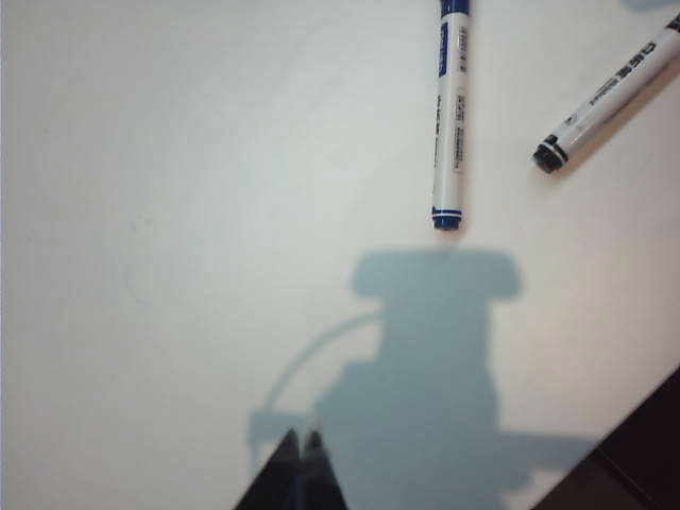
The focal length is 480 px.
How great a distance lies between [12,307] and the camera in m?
0.35

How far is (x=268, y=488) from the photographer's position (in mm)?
79

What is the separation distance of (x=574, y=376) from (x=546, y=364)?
0.01 meters

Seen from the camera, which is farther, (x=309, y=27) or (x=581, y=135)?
(x=309, y=27)

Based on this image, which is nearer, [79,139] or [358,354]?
[358,354]

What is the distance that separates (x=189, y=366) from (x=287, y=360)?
0.221 feet

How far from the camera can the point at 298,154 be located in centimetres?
29.1

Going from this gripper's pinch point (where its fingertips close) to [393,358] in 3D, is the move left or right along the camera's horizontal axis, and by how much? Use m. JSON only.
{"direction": "right", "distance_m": 0.034}

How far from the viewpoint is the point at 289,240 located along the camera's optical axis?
0.29 m

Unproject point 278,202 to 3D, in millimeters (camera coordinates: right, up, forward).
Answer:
(-43, 33, 293)

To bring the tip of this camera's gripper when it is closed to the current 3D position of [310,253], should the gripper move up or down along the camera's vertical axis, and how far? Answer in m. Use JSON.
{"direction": "up", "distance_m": 0.040}

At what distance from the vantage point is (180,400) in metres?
0.30

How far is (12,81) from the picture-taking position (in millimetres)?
374

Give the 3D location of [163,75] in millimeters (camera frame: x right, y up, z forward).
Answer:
(-126, 122, 328)

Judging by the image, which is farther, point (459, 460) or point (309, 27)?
point (309, 27)

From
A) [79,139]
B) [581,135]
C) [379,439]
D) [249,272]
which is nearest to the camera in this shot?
[581,135]

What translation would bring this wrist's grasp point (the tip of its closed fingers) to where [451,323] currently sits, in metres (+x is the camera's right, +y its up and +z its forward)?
(0.063, 0.002, 0.160)

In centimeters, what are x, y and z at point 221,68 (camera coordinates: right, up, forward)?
(-8.3, 12.2, 31.4)

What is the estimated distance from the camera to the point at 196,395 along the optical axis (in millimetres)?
300

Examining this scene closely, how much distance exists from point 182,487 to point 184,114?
0.24 m

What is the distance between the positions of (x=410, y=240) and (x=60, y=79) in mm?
292

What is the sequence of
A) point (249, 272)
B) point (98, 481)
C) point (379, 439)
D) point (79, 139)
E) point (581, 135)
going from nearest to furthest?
point (581, 135)
point (379, 439)
point (249, 272)
point (98, 481)
point (79, 139)

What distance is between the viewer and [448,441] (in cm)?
25.0

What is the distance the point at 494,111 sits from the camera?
257 mm

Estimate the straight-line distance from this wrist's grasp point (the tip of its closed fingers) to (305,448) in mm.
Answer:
193

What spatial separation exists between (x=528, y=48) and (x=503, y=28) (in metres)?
0.02

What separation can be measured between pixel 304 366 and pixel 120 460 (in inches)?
5.67
